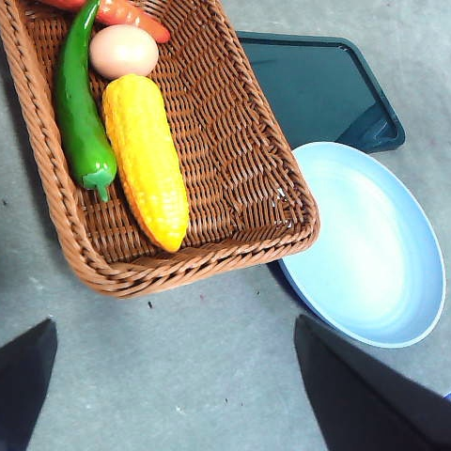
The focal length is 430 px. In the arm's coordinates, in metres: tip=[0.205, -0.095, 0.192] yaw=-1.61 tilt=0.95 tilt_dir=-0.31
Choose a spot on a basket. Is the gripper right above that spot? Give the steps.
Basket: pixel (255, 178)
Going straight down, the gripper lands at: (77, 412)
Error right in the image: about 0.119 m
Error up in the image: about 0.179 m
Image right, in the arm's axes = (cos(yaw), sin(yaw)) = (cos(-1.61), sin(-1.61)) = (-0.039, -0.999)
Image up, in the arm's axes = (-sin(yaw), cos(yaw)) = (0.999, -0.039)
Move = error right * image right + error up * image up = 0.119 * (-0.039, -0.999) + 0.179 * (0.999, -0.039) = (0.174, -0.126) m
Goal = tip + move = (0.205, -0.095) + (0.174, -0.126) = (0.379, -0.221) m
Length of the move = sqrt(0.174^2 + (-0.126)^2) = 0.215 m
Lined up (within 0.02 m)? 0.215 >= 0.02, so no
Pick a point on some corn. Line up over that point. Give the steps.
Corn: pixel (146, 161)
Going straight down, the gripper lands at: (77, 412)
Error right in the image: about 0.018 m
Error up in the image: about 0.154 m
Image right, in the arm's axes = (cos(yaw), sin(yaw)) = (cos(-1.61), sin(-1.61)) = (-0.039, -0.999)
Image up, in the arm's axes = (-sin(yaw), cos(yaw)) = (0.999, -0.039)
Move = error right * image right + error up * image up = 0.018 * (-0.039, -0.999) + 0.154 * (0.999, -0.039) = (0.153, -0.024) m
Goal = tip + move = (0.205, -0.095) + (0.153, -0.024) = (0.358, -0.119) m
Length of the move = sqrt(0.153^2 + (-0.024)^2) = 0.155 m
Lined up already (within 0.02 m)? 0.155 >= 0.02, so no
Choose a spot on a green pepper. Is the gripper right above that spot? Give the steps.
Green pepper: pixel (79, 112)
Going straight down, the gripper lands at: (77, 412)
Error right in the image: about -0.031 m
Error up in the image: about 0.191 m
Image right, in the arm's axes = (cos(yaw), sin(yaw)) = (cos(-1.61), sin(-1.61)) = (-0.039, -0.999)
Image up, in the arm's axes = (-sin(yaw), cos(yaw)) = (0.999, -0.039)
Move = error right * image right + error up * image up = -0.031 * (-0.039, -0.999) + 0.191 * (0.999, -0.039) = (0.192, 0.024) m
Goal = tip + move = (0.205, -0.095) + (0.192, 0.024) = (0.397, -0.071) m
Length of the move = sqrt(0.192^2 + 0.024^2) = 0.193 m
Lined up (within 0.02 m)? 0.193 >= 0.02, so no
